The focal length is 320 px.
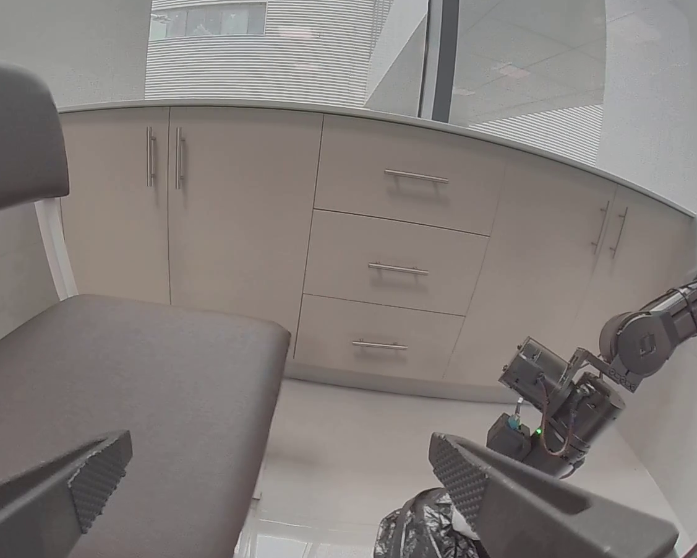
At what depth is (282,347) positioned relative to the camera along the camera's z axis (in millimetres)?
411

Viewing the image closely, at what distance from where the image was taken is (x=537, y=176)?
2.464ft

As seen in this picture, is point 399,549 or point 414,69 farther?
point 414,69

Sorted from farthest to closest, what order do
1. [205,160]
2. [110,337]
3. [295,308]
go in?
[295,308], [205,160], [110,337]

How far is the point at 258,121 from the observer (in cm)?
65.6

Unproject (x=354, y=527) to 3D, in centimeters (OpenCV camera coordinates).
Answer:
(3.7, 52.4, 58.3)

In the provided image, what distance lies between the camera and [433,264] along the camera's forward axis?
81.5 cm

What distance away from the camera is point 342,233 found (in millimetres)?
771

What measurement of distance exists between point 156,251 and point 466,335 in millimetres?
883

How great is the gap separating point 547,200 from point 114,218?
1135 millimetres

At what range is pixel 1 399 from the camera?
176mm

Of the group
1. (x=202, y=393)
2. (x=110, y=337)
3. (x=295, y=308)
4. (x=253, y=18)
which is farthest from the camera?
(x=253, y=18)

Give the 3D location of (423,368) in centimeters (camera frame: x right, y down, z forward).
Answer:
(22.5, 25.8, 93.4)

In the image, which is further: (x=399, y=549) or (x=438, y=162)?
(x=438, y=162)

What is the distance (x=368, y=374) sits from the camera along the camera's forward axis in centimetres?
97.0

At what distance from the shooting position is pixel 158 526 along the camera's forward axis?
5.93 inches

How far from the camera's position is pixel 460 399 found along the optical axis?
3.457 ft

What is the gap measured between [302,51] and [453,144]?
2.392 ft

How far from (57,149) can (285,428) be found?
0.803 meters

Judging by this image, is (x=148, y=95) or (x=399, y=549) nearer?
(x=399, y=549)

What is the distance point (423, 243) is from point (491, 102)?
0.741m

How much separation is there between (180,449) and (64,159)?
0.441 m

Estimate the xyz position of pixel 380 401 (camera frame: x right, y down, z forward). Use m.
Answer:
(0.108, 0.380, 0.981)
